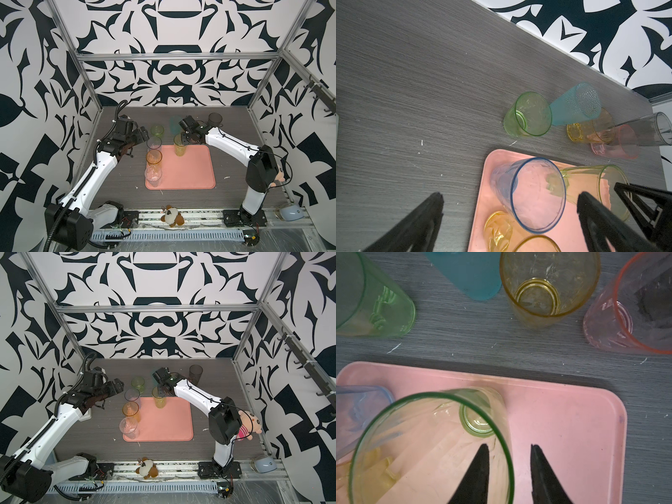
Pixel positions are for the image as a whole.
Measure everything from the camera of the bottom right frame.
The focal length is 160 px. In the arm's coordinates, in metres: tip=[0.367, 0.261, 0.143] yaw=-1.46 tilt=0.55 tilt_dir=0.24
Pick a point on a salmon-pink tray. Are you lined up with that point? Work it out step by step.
Salmon-pink tray: at (565, 414)
Spot straight below the gripper: (509, 452)
Gap right in the picture ≈ 0.063 m
Gap up in the picture ≈ -0.010 m (measured in the arm's xy plane; from this camera angle, the point appears above the landing spot)
Picture right, in the arm's axes = (cos(yaw), sin(yaw)) = (cos(-1.46), sin(-1.46)) = (0.111, -0.994)
Picture up, in the arm's axes = (-sin(yaw), cos(yaw)) = (0.994, 0.111)
Move = gap right × picture right + gap up × picture up = 0.063 × (0.111, -0.994) + (-0.010) × (0.994, 0.111) = (-0.003, -0.064) m
New position = tip + move = (0.367, 0.261) + (-0.003, -0.064) = (0.364, 0.197) m
Distance to move = √((-0.003)² + (-0.064)²) = 0.064 m
Lined up (within 0.02 m)? 0.064 ≥ 0.02, so no
